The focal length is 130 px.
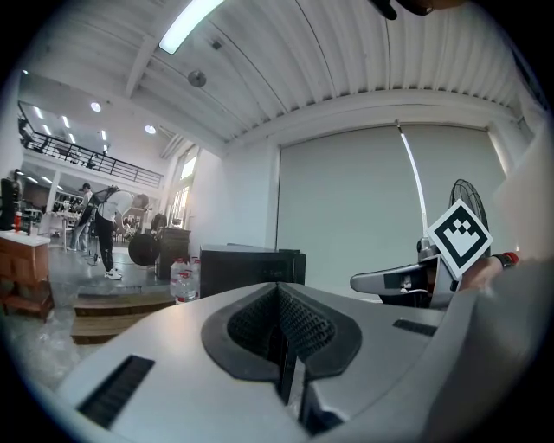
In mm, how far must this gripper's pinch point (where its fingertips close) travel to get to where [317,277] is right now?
1659

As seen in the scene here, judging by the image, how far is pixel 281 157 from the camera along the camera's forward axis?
2099mm

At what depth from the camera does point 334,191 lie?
159.6 cm

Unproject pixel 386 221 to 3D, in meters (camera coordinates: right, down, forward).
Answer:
(1.248, 0.019, 1.243)

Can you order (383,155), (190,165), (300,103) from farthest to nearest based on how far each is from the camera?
(190,165), (300,103), (383,155)

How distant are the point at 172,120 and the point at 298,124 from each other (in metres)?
2.038

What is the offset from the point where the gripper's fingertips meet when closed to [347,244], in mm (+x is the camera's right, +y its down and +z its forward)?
(826, 243, 1319)

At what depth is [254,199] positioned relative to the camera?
1923mm

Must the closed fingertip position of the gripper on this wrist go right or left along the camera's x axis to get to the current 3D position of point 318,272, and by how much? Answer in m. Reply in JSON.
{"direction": "right", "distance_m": 0.510}

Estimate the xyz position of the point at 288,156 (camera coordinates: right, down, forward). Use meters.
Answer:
(0.193, -1.044, 2.033)

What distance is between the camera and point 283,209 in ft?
6.325

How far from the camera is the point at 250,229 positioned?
6.104 ft

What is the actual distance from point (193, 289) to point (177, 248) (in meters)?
1.053

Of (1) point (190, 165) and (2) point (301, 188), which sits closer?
(2) point (301, 188)

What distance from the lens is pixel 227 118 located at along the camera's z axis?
1856 millimetres

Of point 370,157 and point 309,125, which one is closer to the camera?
point 370,157

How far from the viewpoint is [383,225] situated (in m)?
1.252

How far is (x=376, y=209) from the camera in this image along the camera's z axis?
131.3 centimetres

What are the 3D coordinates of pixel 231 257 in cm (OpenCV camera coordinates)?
(-16.9, 14.2, 46.5)

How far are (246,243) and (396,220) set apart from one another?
1958mm

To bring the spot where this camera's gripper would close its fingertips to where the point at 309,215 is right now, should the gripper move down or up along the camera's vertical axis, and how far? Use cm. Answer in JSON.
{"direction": "up", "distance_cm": 11.2}

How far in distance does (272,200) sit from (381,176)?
1482 millimetres

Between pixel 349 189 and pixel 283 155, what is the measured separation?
1220mm

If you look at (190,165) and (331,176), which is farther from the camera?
(190,165)

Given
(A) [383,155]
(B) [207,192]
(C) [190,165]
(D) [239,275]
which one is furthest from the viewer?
(C) [190,165]

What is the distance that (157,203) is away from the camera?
5280mm

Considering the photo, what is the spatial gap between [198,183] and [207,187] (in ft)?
1.790
